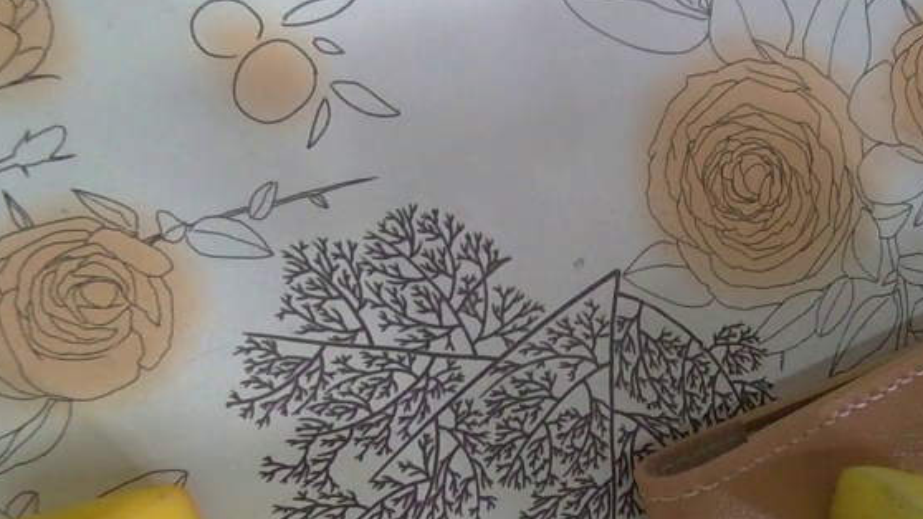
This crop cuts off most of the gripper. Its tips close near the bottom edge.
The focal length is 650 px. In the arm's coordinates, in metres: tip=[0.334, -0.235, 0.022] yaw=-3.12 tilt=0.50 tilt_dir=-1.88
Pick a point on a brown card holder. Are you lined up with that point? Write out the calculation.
Brown card holder: at (740, 495)
Where the gripper would land: (501, 492)
Offset right in the image ~ 0.033 m
Offset up in the image ~ 0.001 m
Image right, in the arm's axes = (cos(yaw), sin(yaw)) = (cos(-3.12), sin(-3.12)) = (-1.000, -0.022)
Image up, in the arm's axes = (-sin(yaw), cos(yaw)) = (0.022, -1.000)
Move = offset right * image right + offset up * image up = 0.033 * (-1.000, -0.022) + 0.001 * (0.022, -1.000) = (-0.033, -0.002) m
Goal = tip + move = (0.334, -0.235) + (-0.033, -0.002) = (0.301, -0.237) m
Length of the move = sqrt((-0.033)**2 + (-0.002)**2) = 0.033 m
Lined up (within 0.02 m)? 0.033 >= 0.02, so no
